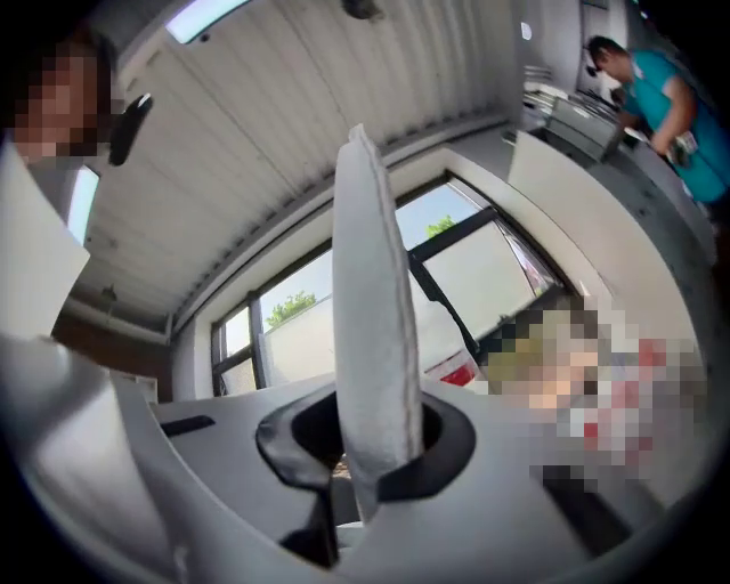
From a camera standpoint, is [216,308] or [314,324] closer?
[314,324]

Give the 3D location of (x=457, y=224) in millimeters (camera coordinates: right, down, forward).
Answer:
(719, -517, 1267)

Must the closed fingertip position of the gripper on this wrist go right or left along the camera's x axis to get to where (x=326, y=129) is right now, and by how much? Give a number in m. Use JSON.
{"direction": "left", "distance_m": 0.340}

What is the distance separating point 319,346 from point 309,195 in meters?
1.324

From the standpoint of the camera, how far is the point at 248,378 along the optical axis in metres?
1.430

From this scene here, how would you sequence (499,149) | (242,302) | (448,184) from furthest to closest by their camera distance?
(242,302) → (448,184) → (499,149)

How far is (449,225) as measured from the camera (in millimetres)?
1377

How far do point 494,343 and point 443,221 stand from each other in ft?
3.524

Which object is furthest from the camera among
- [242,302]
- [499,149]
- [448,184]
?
[242,302]

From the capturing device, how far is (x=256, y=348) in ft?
4.702

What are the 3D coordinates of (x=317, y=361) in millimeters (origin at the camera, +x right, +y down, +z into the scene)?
(-412, 583, 1272)

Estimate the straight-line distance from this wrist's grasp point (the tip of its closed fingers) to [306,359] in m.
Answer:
1.410

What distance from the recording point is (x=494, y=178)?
1007mm

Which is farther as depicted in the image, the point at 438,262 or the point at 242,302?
the point at 242,302

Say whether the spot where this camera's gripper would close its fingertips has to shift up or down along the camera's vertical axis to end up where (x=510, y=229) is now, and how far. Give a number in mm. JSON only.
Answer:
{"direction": "up", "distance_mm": 508}

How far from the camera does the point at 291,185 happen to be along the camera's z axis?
135.1 centimetres

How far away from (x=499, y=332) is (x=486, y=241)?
73.6 cm

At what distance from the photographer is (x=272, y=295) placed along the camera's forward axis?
171.5 centimetres

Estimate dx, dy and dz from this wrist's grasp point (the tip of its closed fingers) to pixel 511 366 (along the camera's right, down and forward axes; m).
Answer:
(0.954, 0.477, 0.790)

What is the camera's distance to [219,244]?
4.698 ft

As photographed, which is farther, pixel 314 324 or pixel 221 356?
pixel 221 356

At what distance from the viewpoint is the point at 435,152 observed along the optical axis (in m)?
1.288

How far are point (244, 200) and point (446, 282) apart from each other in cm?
184.1

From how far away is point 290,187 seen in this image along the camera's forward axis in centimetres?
136.4

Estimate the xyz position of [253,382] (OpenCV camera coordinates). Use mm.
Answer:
(-1151, 947, 1392)

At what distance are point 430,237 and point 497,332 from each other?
84.2cm

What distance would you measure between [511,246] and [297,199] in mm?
1938
